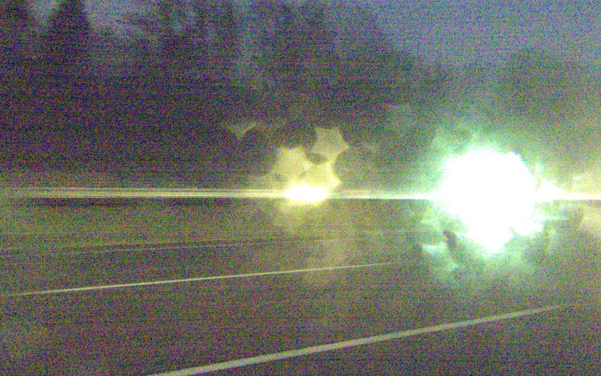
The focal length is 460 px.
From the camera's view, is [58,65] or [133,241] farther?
[58,65]

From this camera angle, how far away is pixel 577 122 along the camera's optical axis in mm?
49768

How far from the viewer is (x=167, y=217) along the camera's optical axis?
12484 mm

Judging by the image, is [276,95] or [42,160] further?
[276,95]

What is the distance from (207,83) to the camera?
54466 mm

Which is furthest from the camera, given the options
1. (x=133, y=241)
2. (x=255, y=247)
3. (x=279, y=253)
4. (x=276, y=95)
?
(x=276, y=95)

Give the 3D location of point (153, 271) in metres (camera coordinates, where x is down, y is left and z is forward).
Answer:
(1.32, 2.38, 7.98)

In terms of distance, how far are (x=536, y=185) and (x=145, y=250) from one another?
22.3 m

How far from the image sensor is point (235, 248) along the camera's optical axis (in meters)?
10.7

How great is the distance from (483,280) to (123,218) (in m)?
8.89

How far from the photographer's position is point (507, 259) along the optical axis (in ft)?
29.1

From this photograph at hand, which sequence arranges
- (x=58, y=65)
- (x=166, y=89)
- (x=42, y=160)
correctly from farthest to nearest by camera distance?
(x=166, y=89)
(x=58, y=65)
(x=42, y=160)

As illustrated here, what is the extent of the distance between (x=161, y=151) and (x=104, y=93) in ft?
25.6

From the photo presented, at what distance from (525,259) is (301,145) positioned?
3779cm

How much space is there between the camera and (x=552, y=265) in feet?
26.5

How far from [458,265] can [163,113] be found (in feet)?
123

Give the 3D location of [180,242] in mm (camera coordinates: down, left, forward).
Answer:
(1273, 2853, 11648)

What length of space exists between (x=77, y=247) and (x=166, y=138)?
1230 inches

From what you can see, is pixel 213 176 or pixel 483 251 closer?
pixel 483 251

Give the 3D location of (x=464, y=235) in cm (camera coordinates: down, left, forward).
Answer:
(137, -494, 1335)

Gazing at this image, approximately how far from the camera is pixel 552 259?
352 inches

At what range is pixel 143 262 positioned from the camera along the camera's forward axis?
8.87m

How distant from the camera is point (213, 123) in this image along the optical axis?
4374 centimetres
